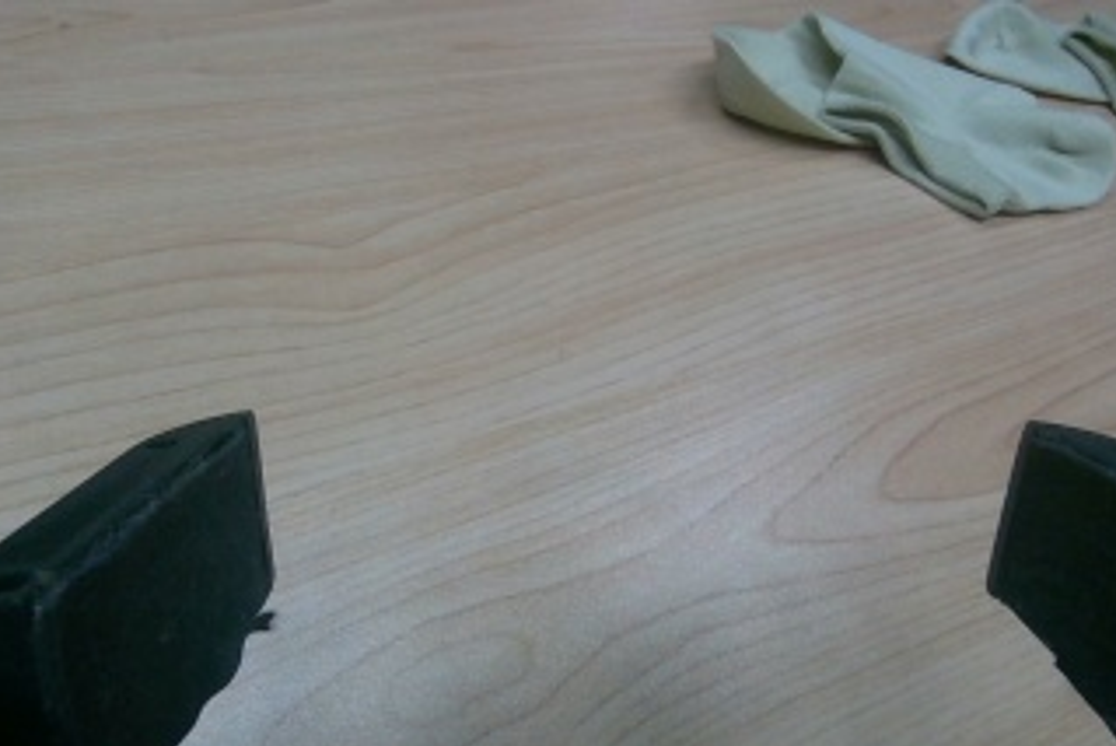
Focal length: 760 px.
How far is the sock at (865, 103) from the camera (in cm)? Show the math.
Real size: about 13.7 cm
Opposite edges: (720, 49), (1103, 193)
Apparent size = sqrt((1103 - 720)^2 + (193 - 49)^2) = 409 px
Distance = focal length * real size / apparent size = 760 * 13.7 / 409 = 25.5 cm
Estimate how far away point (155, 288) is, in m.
0.182
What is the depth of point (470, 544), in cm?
14.3
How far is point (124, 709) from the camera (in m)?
0.063
